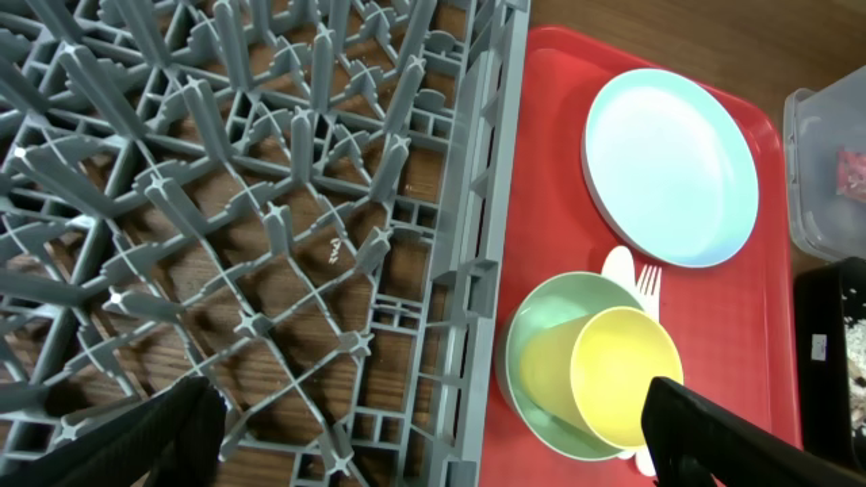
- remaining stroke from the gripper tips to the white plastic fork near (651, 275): 24.5 cm.
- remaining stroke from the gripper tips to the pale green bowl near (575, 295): 19.3 cm.
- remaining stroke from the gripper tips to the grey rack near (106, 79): 16.2 cm.
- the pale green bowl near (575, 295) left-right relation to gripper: Right.
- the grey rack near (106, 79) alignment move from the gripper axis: Left: 16.5 cm, up: 5.1 cm.
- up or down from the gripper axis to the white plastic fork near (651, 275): Down.
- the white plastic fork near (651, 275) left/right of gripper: Right.
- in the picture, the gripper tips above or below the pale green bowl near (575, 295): Below.
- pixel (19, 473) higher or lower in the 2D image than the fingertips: Lower.
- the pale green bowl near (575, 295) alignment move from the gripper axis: Right: 10.1 cm, down: 9.7 cm.
